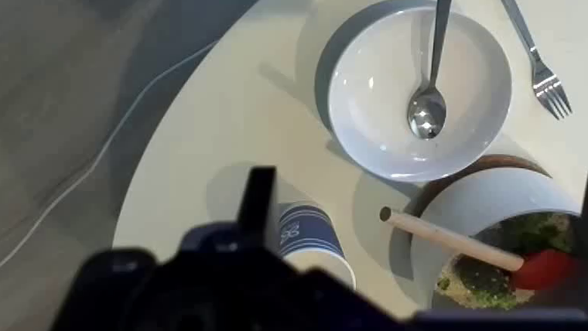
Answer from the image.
1. Give the pixel coordinates of a fork. Answer in JSON.
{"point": [523, 32]}
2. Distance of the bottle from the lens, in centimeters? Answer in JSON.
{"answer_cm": null}
3. Distance of the bowl seen at (375, 93) from the lens, in centimeters? Answer in JSON.
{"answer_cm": 56.6}
